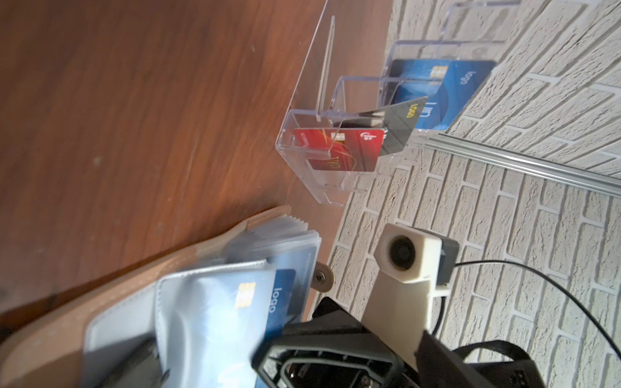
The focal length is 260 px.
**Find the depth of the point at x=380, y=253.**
19.2 centimetres from the camera.

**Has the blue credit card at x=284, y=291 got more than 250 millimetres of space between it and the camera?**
Nope

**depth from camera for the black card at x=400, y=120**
It's about 17.4 centimetres away.

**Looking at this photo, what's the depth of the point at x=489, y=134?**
Its depth is about 72.4 centimetres.

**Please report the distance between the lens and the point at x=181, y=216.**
Somewhere near 8.9 centimetres.

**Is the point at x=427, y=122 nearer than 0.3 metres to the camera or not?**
Yep

